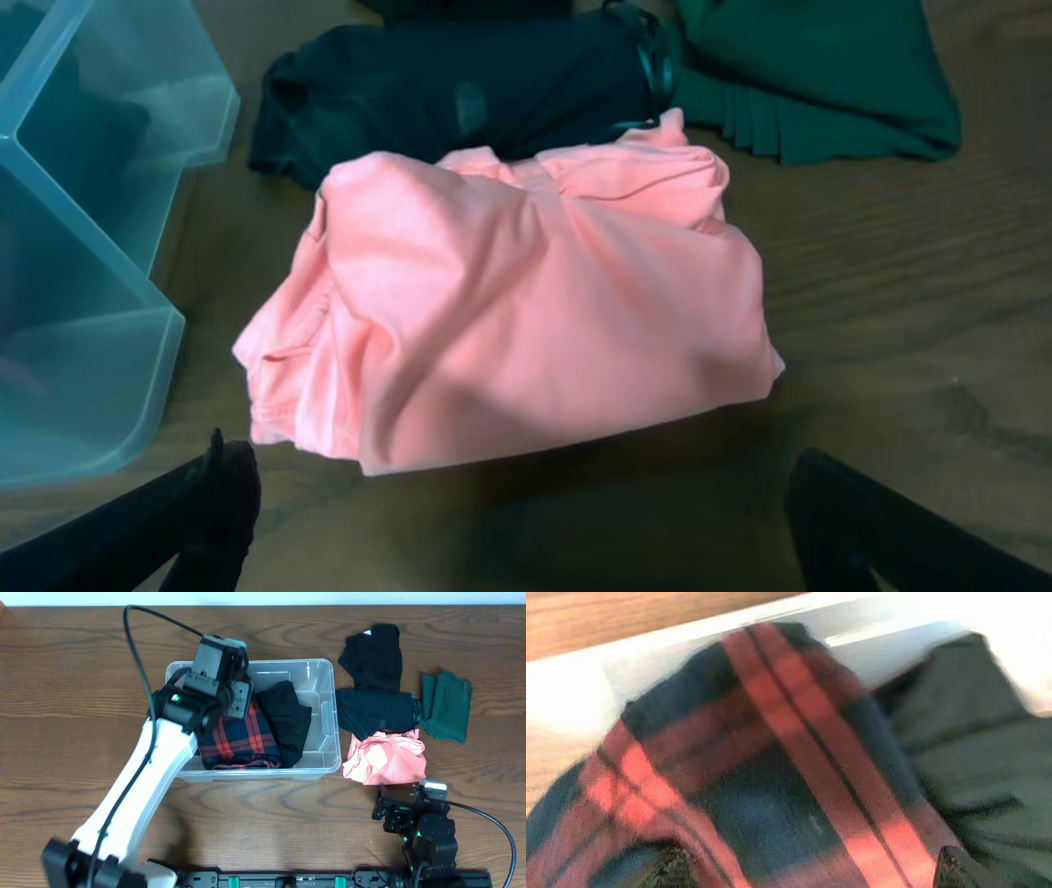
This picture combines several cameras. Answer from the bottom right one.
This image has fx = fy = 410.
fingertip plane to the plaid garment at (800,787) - 8 centimetres
